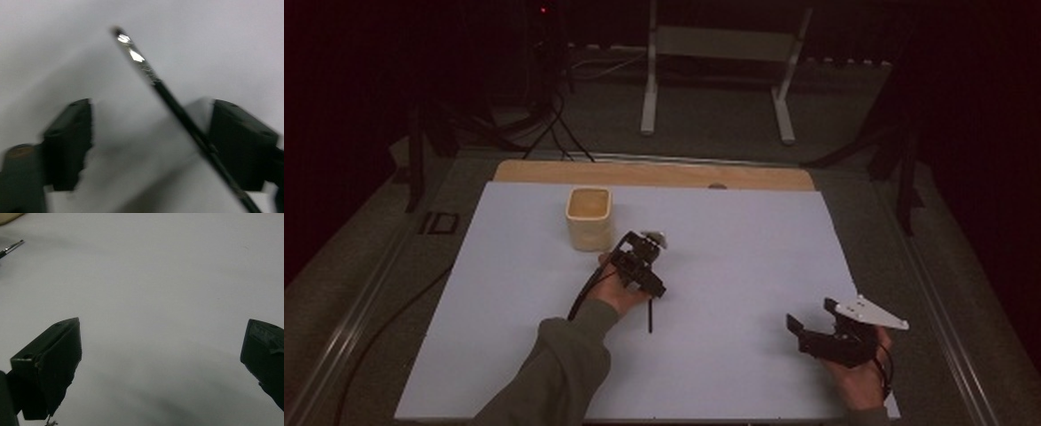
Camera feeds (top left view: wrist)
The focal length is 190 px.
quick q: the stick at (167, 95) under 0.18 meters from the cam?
Yes.
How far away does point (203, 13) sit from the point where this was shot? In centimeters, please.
Around 10.6 centimeters.
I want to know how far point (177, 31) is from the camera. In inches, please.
Around 4.2 inches.
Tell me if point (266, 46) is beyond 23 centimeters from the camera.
No.
